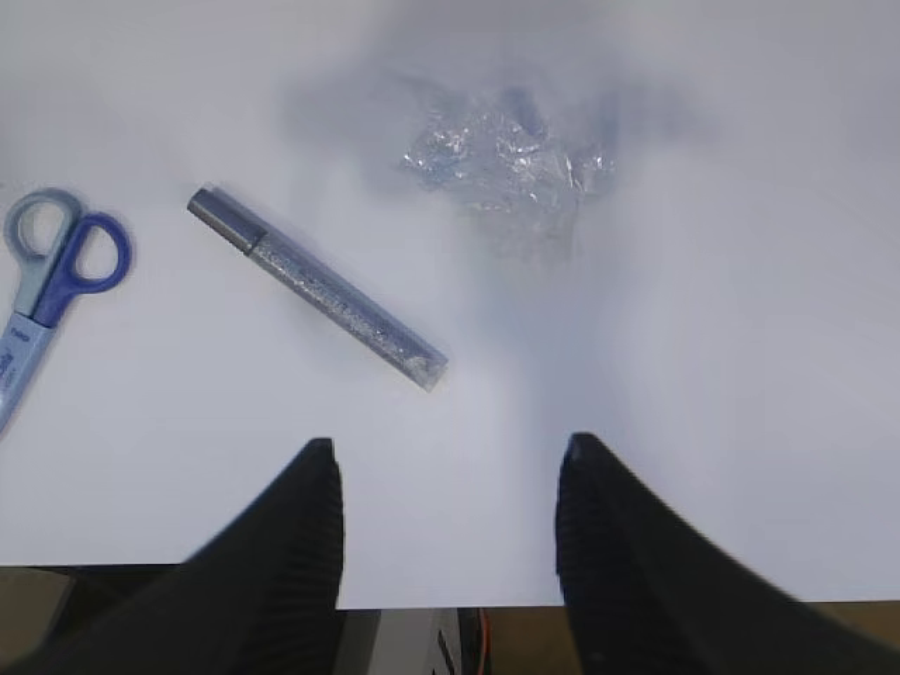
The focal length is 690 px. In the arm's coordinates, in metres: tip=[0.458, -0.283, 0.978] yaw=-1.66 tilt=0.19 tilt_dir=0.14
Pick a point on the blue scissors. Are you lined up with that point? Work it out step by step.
Blue scissors: pixel (51, 284)
Spot straight below the gripper: (455, 268)
Offset right in the picture ≈ -0.176 m
Offset up in the picture ≈ -0.008 m
Picture right, in the arm's axes = (cos(yaw), sin(yaw)) = (cos(-1.66), sin(-1.66)) = (-0.089, -0.996)
Picture up, in the arm's axes = (-sin(yaw), cos(yaw)) = (0.996, -0.089)
Move = offset right · picture right + offset up · picture up = -0.176 · (-0.089, -0.996) + (-0.008) · (0.996, -0.089) = (0.008, 0.176) m
New position = tip + move = (0.458, -0.283) + (0.008, 0.176) = (0.466, -0.107) m
Distance to move = √(0.008² + 0.176²) = 0.176 m
Lined up (within 0.02 m)? 0.176 ≥ 0.02, so no
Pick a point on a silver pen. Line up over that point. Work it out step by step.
Silver pen: pixel (258, 239)
Spot straight below the gripper: (455, 268)
Offset right in the picture ≈ -0.085 m
Offset up in the picture ≈ 0.014 m
Picture right, in the arm's axes = (cos(yaw), sin(yaw)) = (cos(-1.66), sin(-1.66)) = (-0.089, -0.996)
Picture up, in the arm's axes = (-sin(yaw), cos(yaw)) = (0.996, -0.089)
Move = offset right · picture right + offset up · picture up = -0.085 · (-0.089, -0.996) + 0.014 · (0.996, -0.089) = (0.022, 0.083) m
New position = tip + move = (0.458, -0.283) + (0.022, 0.083) = (0.480, -0.200) m
Distance to move = √(0.022² + 0.083²) = 0.086 m
Already lined up (within 0.02 m)? 0.086 ≥ 0.02, so no
